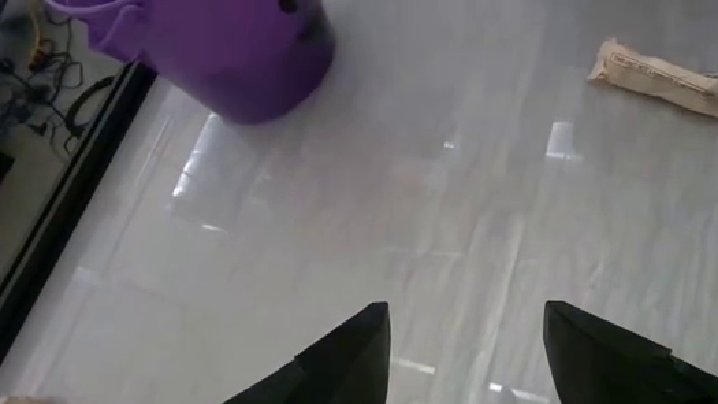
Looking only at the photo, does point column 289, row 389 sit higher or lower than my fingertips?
lower
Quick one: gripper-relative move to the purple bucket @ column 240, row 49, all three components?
118mm to the left; 78mm up; 182mm forward
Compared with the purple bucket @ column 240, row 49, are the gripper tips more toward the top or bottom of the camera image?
bottom
